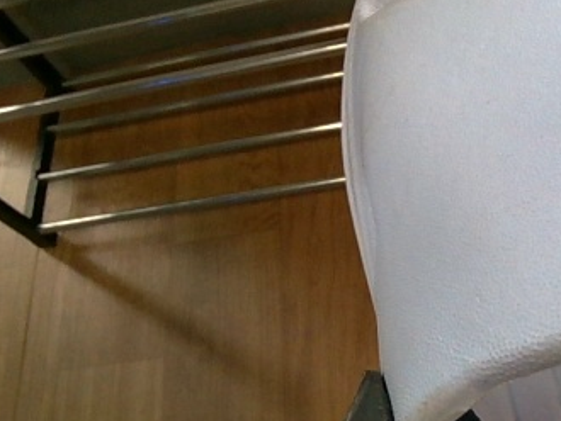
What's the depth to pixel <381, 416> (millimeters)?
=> It's about 78 mm away.
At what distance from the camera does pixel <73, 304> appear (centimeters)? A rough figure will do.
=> The depth is 70 cm.
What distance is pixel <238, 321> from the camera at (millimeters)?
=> It's roughly 641 mm from the lens.
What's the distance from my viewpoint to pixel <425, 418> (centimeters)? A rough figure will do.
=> Roughly 8 cm from the viewpoint.
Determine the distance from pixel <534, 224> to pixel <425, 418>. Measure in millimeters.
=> I get 25 mm.
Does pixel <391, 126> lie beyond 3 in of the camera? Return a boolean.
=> true
